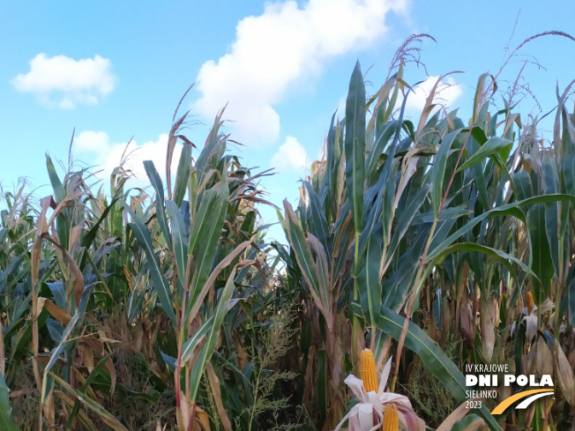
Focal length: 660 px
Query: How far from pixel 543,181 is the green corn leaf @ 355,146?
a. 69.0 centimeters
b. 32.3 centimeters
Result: a
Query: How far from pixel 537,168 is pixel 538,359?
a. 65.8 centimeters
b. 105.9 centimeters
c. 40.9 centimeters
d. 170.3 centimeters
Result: a
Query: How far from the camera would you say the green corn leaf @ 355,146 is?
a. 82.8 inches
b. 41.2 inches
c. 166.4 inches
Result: a
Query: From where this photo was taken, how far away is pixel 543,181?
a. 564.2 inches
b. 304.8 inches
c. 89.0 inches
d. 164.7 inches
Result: c
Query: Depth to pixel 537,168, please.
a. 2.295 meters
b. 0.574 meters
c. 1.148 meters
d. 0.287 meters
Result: a
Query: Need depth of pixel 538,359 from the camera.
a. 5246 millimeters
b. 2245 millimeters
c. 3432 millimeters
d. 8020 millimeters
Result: b
